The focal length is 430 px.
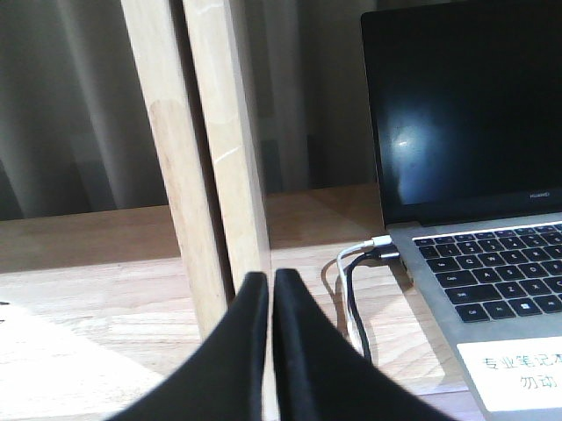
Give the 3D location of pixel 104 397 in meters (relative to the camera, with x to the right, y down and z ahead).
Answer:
(-0.110, 0.138, 0.295)

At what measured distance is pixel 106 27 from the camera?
1.843 ft

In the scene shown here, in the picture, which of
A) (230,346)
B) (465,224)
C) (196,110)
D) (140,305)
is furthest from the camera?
(465,224)

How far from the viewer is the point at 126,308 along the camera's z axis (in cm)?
37.8

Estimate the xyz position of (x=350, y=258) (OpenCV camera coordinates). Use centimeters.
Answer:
(7.5, 6.2, 40.5)

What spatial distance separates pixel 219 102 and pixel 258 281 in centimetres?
9.7

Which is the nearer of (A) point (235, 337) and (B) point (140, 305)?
(A) point (235, 337)

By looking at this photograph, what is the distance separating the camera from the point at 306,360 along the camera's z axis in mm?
75

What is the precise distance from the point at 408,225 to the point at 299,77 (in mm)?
258

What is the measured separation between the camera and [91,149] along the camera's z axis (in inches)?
24.42

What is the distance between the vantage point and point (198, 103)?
0.611 feet

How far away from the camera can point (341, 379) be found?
0.227ft

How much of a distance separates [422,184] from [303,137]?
0.22 meters

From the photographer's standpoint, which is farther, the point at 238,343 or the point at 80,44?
the point at 80,44

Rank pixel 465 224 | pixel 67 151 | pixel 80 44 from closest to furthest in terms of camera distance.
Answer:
1. pixel 465 224
2. pixel 80 44
3. pixel 67 151

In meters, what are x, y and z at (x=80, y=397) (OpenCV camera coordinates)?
(-0.128, 0.140, 0.298)

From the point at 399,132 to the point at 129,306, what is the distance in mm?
298

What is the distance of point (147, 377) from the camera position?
305 mm

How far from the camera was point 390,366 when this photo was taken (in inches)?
11.57

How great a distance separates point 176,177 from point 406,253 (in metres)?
0.25

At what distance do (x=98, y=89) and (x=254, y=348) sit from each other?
1.925ft

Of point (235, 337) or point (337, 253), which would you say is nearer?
point (235, 337)

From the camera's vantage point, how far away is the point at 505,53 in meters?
0.42
